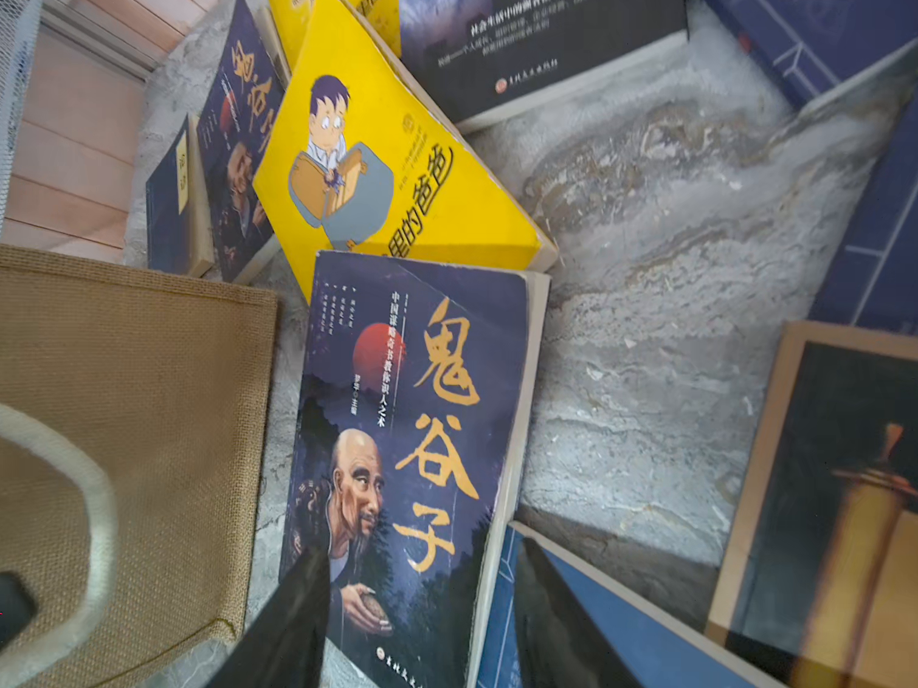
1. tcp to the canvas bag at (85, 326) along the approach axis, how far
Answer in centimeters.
The canvas bag at (85, 326) is 14.7 cm ahead.
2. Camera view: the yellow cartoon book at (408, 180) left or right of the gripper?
Left.
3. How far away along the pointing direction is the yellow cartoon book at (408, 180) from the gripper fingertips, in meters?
Close to 0.183 m.
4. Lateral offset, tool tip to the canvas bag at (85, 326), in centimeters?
About 19.7 cm to the left, I think.
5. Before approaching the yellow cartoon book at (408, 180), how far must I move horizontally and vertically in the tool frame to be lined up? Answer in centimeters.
The gripper should go 1.2 cm to the left and 5.5 cm up.
